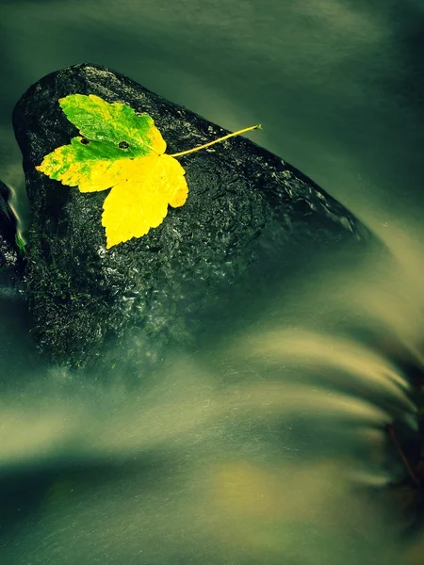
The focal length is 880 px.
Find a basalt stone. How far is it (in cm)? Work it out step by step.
Pixel: (177, 253)
Edges: (30, 231), (364, 228)
Span in the image = √((364 - 30)² + (231 - 228)²) = 334 px
Actual span ≈ 27.9 cm
Distance = focal length × actual span / span in the image = 880 × 27.9 / 334 = 73.5 cm
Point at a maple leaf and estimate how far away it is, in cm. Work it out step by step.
Pixel: (121, 164)
Edges: (60, 105), (166, 209)
Span in the image = √((166 - 60)² + (209 - 105)²) = 148 px
Actual span ≈ 12.1 cm
Distance = focal length × actual span / span in the image = 880 × 12.1 / 148 = 71.9 cm
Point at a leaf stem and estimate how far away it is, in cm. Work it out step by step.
Pixel: (217, 140)
Edges: (171, 156), (260, 124)
Span in the image = √((260 - 171)² + (156 - 124)²) = 95 px
Actual span ≈ 8.6 cm
Distance = focal length × actual span / span in the image = 880 × 8.6 / 95 = 79.7 cm
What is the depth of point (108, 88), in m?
0.78
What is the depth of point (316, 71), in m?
0.92
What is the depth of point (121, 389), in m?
0.71
